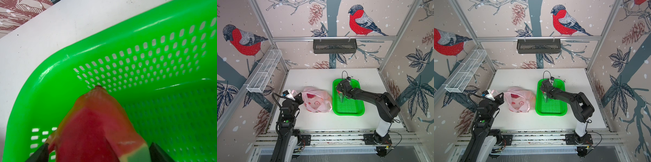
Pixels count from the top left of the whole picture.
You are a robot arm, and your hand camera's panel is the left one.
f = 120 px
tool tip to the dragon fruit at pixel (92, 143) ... 2.3 cm
